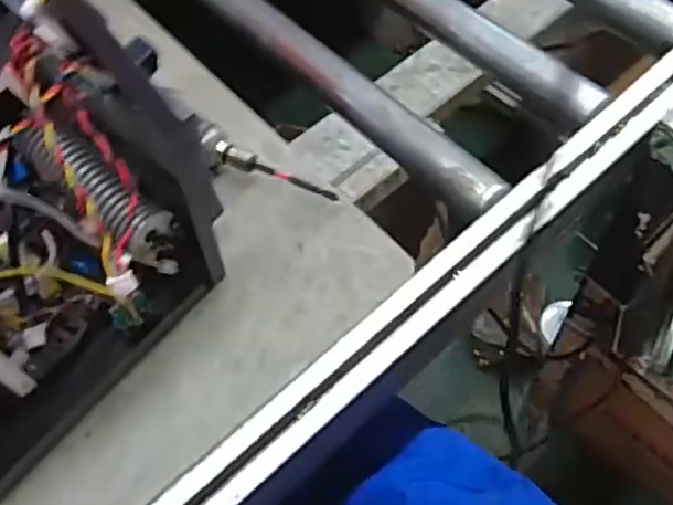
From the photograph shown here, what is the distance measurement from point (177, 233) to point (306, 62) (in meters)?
0.278

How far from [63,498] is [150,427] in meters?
0.070

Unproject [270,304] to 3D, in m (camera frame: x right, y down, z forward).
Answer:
(-0.052, 0.038, 0.544)

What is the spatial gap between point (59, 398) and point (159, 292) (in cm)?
10.0

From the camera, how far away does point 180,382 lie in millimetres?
516

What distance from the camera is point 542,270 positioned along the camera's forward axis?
1216mm

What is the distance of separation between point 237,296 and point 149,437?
0.120 m

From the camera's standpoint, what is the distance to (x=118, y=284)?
355 mm

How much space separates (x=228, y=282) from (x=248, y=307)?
29 millimetres

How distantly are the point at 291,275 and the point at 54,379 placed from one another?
189 mm

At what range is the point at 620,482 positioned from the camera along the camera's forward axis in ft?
3.750

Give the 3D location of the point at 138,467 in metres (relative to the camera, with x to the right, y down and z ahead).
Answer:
(-0.135, 0.144, 0.486)

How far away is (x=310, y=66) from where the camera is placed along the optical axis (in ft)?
2.332

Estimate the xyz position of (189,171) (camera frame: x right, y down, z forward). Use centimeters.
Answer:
(-9.6, -5.5, 44.4)

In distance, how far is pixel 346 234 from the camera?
22.45 inches

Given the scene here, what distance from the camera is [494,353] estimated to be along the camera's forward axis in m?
1.218

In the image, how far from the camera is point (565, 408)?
1.098 meters

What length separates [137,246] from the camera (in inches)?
18.17
